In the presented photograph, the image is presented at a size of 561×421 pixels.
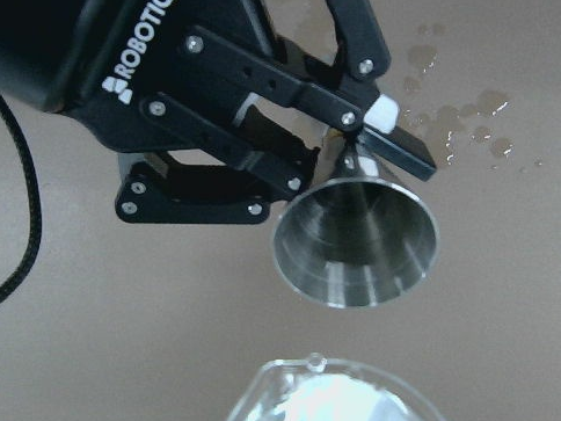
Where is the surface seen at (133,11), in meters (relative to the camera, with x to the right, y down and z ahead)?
(-0.043, -0.058, 0.153)

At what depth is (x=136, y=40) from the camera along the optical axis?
0.519ft

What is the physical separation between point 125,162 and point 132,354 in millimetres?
296

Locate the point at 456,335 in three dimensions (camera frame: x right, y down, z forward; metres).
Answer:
(0.131, 0.093, 0.405)

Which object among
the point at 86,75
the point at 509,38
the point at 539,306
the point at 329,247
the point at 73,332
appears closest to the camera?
the point at 86,75

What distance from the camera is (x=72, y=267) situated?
1.424 feet

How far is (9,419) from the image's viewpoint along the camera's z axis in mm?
484

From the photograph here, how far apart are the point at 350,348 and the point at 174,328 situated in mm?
141

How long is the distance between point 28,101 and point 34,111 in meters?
0.276

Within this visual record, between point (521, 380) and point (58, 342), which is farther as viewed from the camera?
point (58, 342)

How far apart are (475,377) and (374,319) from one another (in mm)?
88

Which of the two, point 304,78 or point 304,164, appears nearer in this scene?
point 304,78

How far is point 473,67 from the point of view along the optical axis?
1.153 feet

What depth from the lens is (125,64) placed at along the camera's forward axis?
16.2cm

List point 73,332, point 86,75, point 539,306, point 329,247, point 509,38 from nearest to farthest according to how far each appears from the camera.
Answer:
point 86,75 < point 329,247 < point 509,38 < point 539,306 < point 73,332

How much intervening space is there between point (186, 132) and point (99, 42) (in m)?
0.039

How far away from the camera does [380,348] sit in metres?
0.416

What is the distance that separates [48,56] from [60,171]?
289mm

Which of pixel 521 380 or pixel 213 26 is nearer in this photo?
pixel 213 26

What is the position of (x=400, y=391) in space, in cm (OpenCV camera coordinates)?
(9.3, 14.0, 42.3)

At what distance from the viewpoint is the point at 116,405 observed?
1.524 ft

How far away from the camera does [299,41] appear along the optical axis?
36.2cm

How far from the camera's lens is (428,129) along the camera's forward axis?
36.6cm
